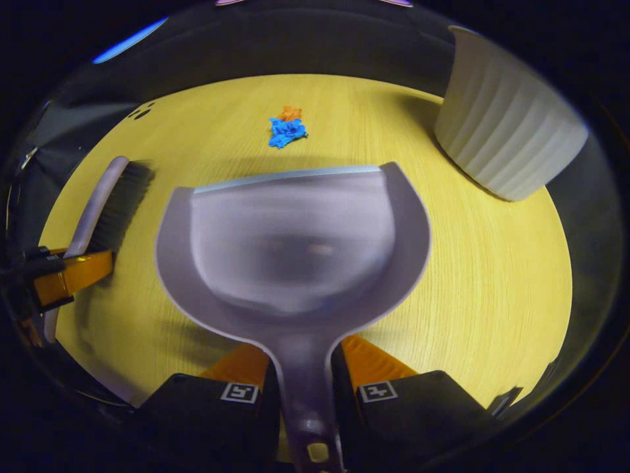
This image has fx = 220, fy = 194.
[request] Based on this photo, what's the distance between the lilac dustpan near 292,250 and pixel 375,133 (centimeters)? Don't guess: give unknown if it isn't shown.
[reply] 21.0 cm
